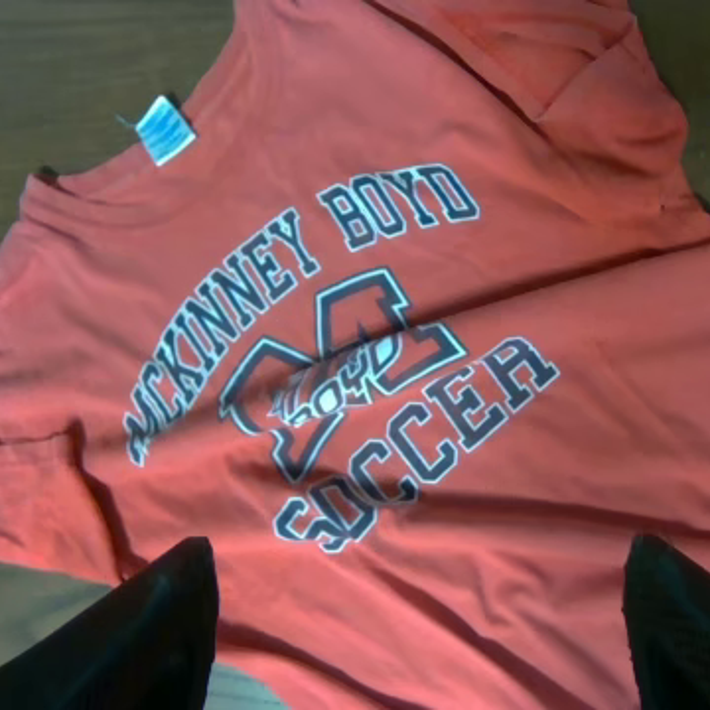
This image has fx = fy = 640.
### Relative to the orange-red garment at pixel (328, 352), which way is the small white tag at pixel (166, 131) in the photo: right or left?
Left.

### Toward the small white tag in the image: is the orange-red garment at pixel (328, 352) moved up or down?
Up.

